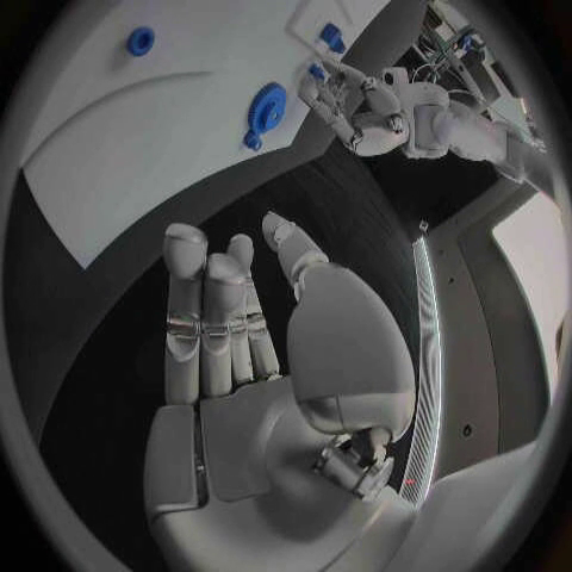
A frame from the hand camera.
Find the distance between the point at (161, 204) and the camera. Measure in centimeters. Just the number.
14.9
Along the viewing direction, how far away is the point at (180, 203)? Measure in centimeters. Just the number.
17.9
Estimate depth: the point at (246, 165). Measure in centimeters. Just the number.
25.2
